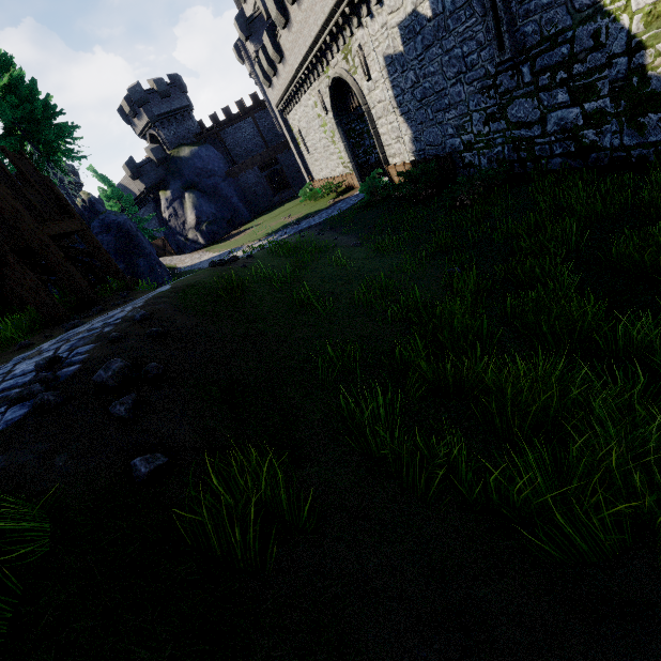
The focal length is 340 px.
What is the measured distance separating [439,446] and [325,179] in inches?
1252

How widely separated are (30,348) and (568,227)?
937 centimetres

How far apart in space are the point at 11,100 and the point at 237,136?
28708mm

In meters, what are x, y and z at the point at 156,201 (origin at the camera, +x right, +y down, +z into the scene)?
(-21.15, -15.75, 41.14)

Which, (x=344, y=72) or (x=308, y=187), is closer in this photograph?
(x=344, y=72)

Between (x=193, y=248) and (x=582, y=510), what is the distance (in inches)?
1657

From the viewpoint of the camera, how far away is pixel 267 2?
2006 centimetres

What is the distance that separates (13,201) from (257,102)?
45909 mm

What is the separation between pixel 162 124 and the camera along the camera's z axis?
39095mm

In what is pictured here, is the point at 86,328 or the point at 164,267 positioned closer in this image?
the point at 86,328

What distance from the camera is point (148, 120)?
38514 mm

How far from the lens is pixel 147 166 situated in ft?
128

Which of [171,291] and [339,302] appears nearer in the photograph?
[171,291]

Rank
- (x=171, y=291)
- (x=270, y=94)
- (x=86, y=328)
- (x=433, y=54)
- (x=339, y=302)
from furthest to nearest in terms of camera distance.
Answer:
(x=270, y=94) → (x=433, y=54) → (x=339, y=302) → (x=171, y=291) → (x=86, y=328)

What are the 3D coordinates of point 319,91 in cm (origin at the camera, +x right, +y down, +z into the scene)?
(-76, -1593, 2254)

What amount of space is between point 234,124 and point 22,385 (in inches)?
1974

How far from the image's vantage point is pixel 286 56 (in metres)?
23.3

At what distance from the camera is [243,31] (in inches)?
1351

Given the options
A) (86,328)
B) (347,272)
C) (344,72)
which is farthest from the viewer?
(344,72)

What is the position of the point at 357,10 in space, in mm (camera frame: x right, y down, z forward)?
(1179, -14012, 14794)

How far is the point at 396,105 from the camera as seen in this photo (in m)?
16.0

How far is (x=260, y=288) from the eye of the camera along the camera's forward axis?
6.77 metres

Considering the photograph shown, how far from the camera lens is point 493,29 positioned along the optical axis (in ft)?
32.1
